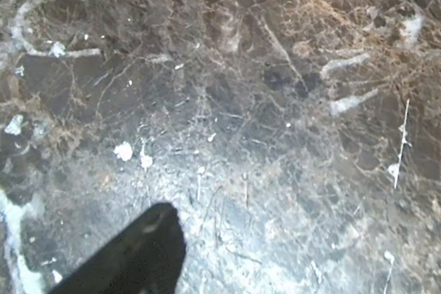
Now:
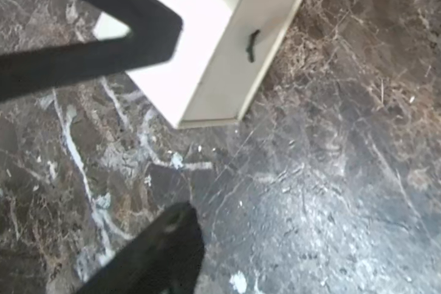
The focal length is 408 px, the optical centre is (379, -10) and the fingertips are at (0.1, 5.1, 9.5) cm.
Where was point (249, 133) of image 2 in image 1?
[143, 20]
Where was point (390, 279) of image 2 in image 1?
[272, 127]
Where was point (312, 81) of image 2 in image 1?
out of view
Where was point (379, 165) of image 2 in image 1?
[270, 40]
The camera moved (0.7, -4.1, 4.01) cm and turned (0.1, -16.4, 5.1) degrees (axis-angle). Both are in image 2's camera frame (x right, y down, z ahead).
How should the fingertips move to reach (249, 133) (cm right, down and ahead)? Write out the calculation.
In image 1: (143, 20)
Lens distortion: small, but non-square pixels can throw off triangulation
Estimated depth ≈ 19.5 cm
Right of the camera ≈ -6.2 cm
Down from the camera ≈ 6.4 cm
Offset = (right, down, depth) - fingertips = (-6.2, 6.4, 19.5) - (0.1, 5.1, 9.5) = (-6.3, 1.3, 10.0) cm
Between the fingers? no
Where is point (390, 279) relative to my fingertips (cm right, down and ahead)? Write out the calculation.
In image 1: (272, 127)
Lens distortion: small
With the camera's turn undone = (272, 127) rotated by (-0.1, 16.4, -5.1) degrees = (403, 128)
Shift in y = 128 - 279 = -151 px
Pixels from centre = 128 - (-10) = 138 px
Depth = (focal length · move down - pixels from centre · move ahead) / shift = (408 · (-4.1) - 138 · 4.01) / (-151) = (-1672.8 - 553.38) / (-151) = -2226.18 / (-151) = 14.7 cm
Right of the camera ≈ 0.4 cm
Down from the camera ≈ 9.7 cm
Offset = (right, down, depth) - fingertips = (0.4, 9.7, 14.7) - (0.1, 5.1, 9.5) = (0.3, 4.6, 5.2) cm
Between the fingers? no
